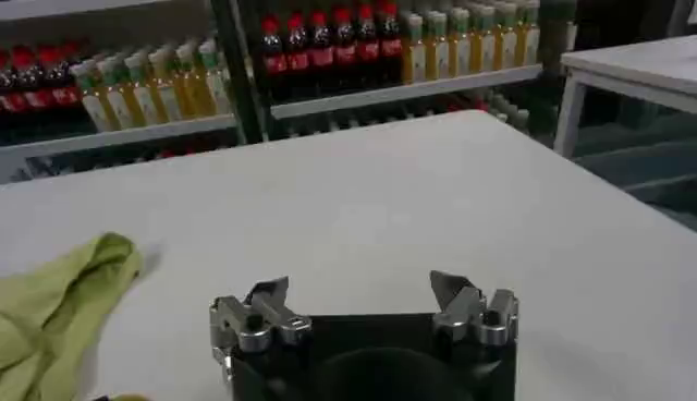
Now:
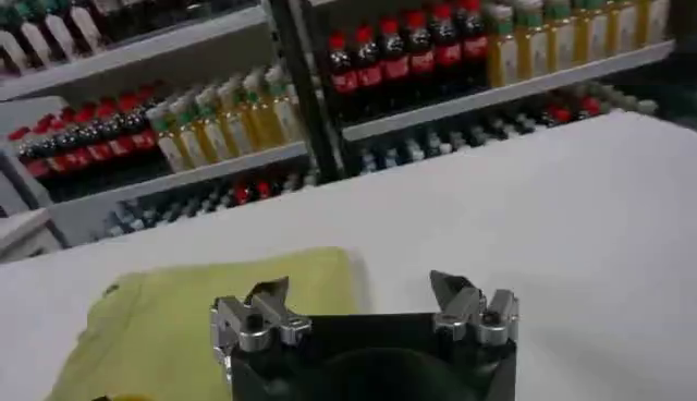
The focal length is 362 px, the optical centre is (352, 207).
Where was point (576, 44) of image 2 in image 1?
[471, 56]
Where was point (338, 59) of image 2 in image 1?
[270, 42]
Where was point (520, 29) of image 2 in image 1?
[428, 37]
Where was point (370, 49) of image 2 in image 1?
[300, 37]
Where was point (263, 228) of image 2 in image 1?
[187, 175]
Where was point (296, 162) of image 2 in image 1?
[225, 135]
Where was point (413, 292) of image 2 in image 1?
[297, 216]
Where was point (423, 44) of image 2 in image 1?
[346, 38]
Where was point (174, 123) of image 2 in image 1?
[101, 83]
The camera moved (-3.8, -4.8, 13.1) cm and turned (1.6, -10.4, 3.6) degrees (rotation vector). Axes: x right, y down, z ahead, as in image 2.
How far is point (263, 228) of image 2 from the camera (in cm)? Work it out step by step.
Match in image 1: (187, 175)
Lens distortion: small
With the camera's turn undone = (187, 175) rotated by (-1.6, 10.4, -3.6) degrees = (260, 195)
Parallax in y = 195 - 228 = -33 px
Pixels from centre = 195 - 207 = -12 px
Depth = (focal length * move down - pixels from centre * move ahead) / parallax = (362 * (-4.8) - (-12) * 13.1) / (-33) = (-1737.6 - (-157.2)) / (-33) = -1580.4 / (-33) = 47.9 cm
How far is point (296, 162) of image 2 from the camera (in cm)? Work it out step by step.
Match in image 1: (225, 135)
Lens distortion: small
With the camera's turn undone = (225, 135) rotated by (-1.6, 10.4, -3.6) degrees = (292, 154)
Parallax in y = 154 - 162 = -8 px, too small to triangulate
Depth ≈ 126.5 cm
